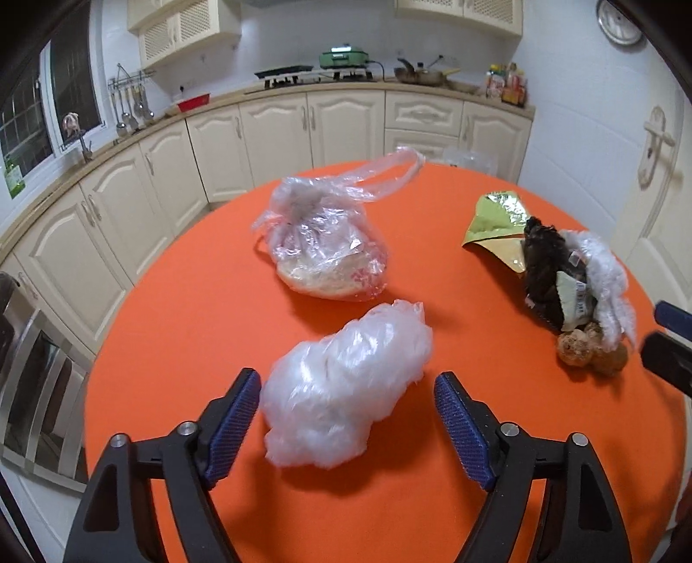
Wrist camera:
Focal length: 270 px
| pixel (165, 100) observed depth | 138.3 cm |
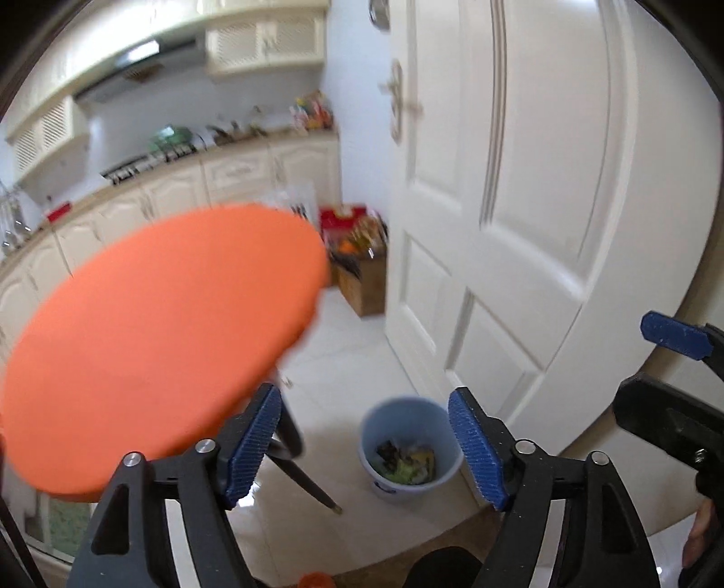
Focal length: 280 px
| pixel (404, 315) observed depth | 101.6 cm |
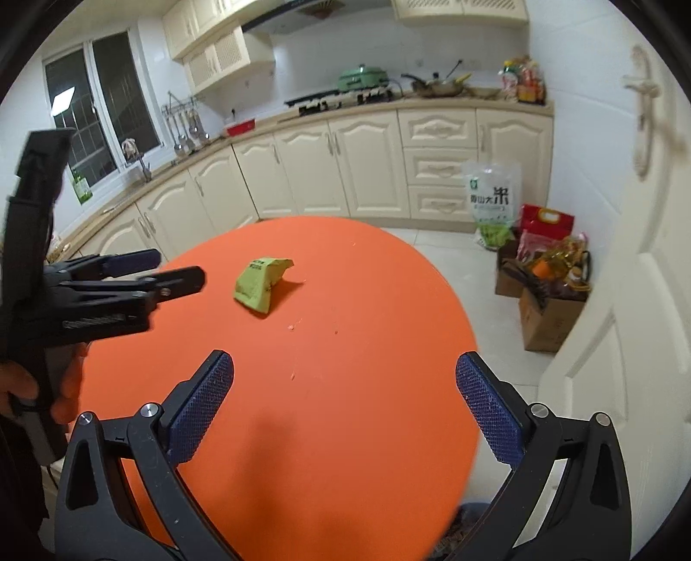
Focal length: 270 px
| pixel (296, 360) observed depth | 22.0 cm |
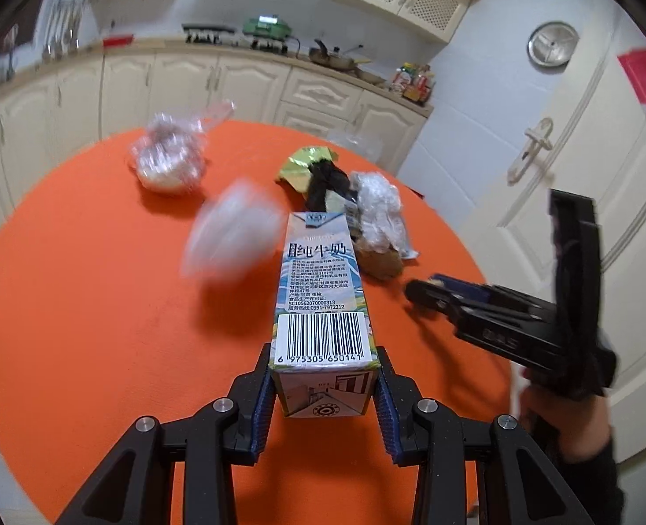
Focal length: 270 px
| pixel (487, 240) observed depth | 75.9 cm |
